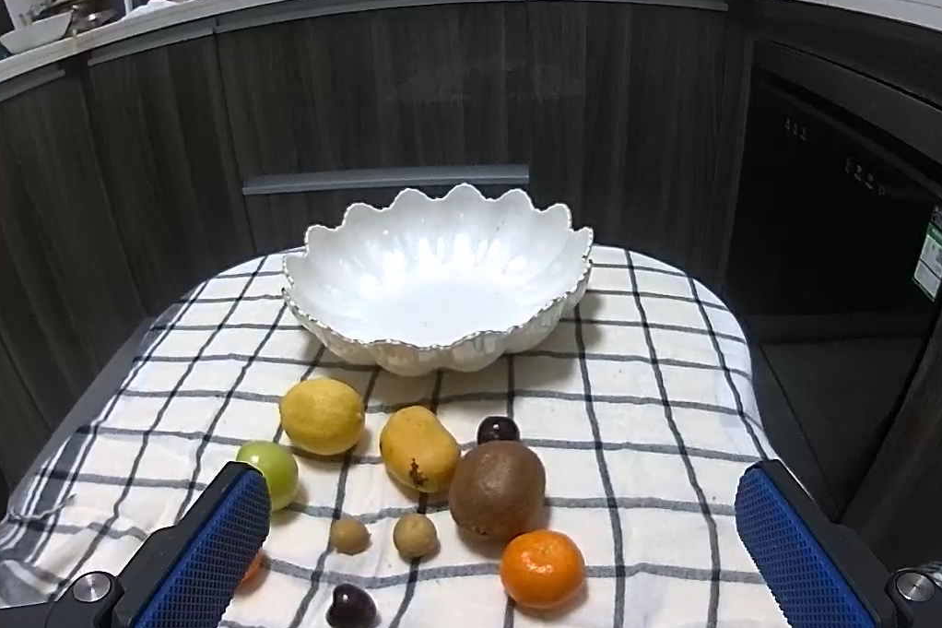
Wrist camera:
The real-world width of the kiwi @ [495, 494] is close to 2.1 inches.
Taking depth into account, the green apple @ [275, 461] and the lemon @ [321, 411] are 1.9 inches apart.
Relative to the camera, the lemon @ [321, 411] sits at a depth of 14.3 inches.
